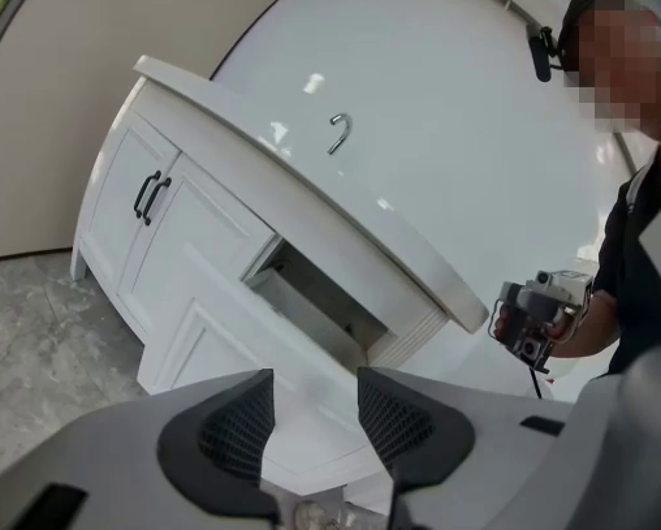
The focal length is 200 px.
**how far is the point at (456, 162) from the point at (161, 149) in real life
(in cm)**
It comes to 98.2 centimeters.

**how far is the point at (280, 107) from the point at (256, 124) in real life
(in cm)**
It comes to 65.9 centimeters.

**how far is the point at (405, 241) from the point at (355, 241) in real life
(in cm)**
It comes to 7.7 centimeters.

